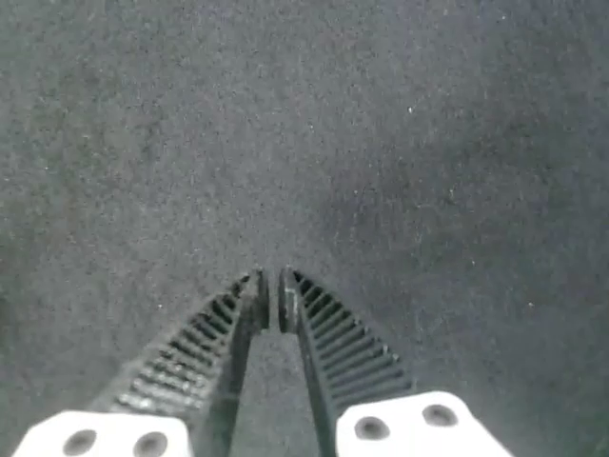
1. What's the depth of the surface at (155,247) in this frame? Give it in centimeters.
roughly 16.5 cm
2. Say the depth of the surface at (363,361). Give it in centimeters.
roughly 9.1 cm
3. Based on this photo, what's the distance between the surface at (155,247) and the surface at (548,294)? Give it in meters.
roughly 0.143 m
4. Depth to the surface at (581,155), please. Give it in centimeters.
roughly 15.1 cm
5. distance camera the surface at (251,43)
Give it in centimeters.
roughly 16.4 cm
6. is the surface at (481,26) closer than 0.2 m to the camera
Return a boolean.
true
